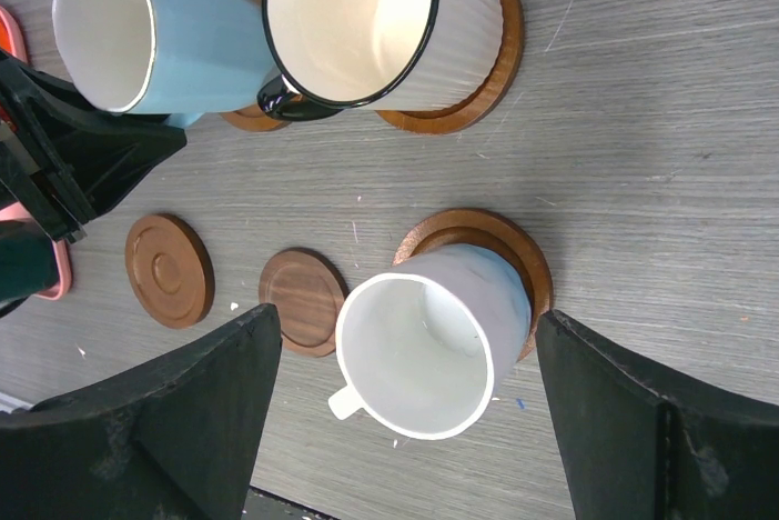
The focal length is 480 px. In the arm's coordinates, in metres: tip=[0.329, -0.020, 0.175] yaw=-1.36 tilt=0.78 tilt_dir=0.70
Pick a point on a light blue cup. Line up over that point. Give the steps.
Light blue cup: at (162, 47)
Spot straight below the gripper: (523, 241)
Gap right in the image ≈ -0.158 m
Gap up in the image ≈ 0.103 m
Image right, in the arm's axes = (cos(yaw), sin(yaw)) = (cos(-1.36), sin(-1.36)) = (0.209, -0.978)
Image up, in the arm's axes = (-sin(yaw), cos(yaw)) = (0.978, 0.209)
Move = gap right · image right + gap up · image up = -0.158 · (0.209, -0.978) + 0.103 · (0.978, 0.209) = (0.068, 0.176) m
Target = tip + move = (0.329, -0.020) + (0.068, 0.176) = (0.397, 0.156) m
Distance to move = √(0.068² + 0.176²) = 0.189 m
Lined up already (within 0.02 m)? 0.189 ≥ 0.02, so no
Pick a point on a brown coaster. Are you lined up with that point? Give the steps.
Brown coaster: at (459, 226)
Spot straight below the gripper: (523, 241)
Gap right in the image ≈ -0.041 m
Gap up in the image ≈ 0.007 m
Image right, in the arm's axes = (cos(yaw), sin(yaw)) = (cos(-1.36), sin(-1.36)) = (0.209, -0.978)
Image up, in the arm's axes = (-sin(yaw), cos(yaw)) = (0.978, 0.209)
Move = gap right · image right + gap up · image up = -0.041 · (0.209, -0.978) + 0.007 · (0.978, 0.209) = (-0.002, 0.042) m
Target = tip + move = (0.329, -0.020) + (-0.002, 0.042) = (0.327, 0.022) m
Distance to move = √((-0.002)² + 0.042²) = 0.042 m
Lined up (within 0.02 m)? 0.042 ≥ 0.02, so no
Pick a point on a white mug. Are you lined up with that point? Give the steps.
White mug: at (434, 319)
Spot straight below the gripper: (523, 241)
Gap right in the image ≈ -0.058 m
Gap up in the image ≈ -0.058 m
Image right, in the arm's axes = (cos(yaw), sin(yaw)) = (cos(-1.36), sin(-1.36)) = (0.209, -0.978)
Image up, in the arm's axes = (-sin(yaw), cos(yaw)) = (0.978, 0.209)
Move = gap right · image right + gap up · image up = -0.058 · (0.209, -0.978) + (-0.058) · (0.978, 0.209) = (-0.069, 0.045) m
Target = tip + move = (0.329, -0.020) + (-0.069, 0.045) = (0.260, 0.025) m
Distance to move = √((-0.069)² + 0.045²) = 0.082 m
Lined up (within 0.02 m)? 0.082 ≥ 0.02, so no
